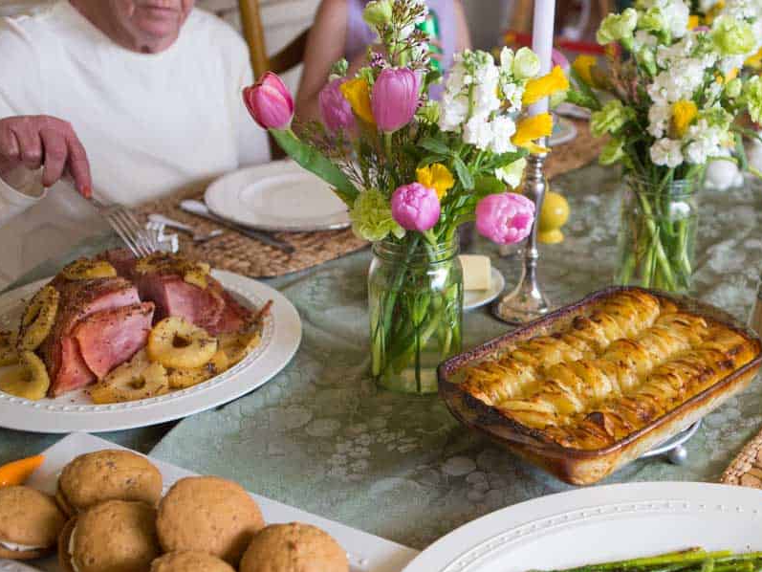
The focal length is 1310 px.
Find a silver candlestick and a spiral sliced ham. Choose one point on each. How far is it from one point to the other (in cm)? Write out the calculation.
Silver candlestick: at (528, 285), depth ≈ 147.7 cm
Spiral sliced ham: at (126, 317), depth ≈ 125.1 cm
Gap in the image plane ≈ 38.1 cm
Depth gap = 147.7 - 125.1 = 22.6 cm
Total distance = √(gap in the image plane² + depth gap²) = √(38.1² + 22.6²) = 44.3 cm
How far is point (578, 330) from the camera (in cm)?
127.6
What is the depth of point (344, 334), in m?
1.409
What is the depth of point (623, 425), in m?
1.141
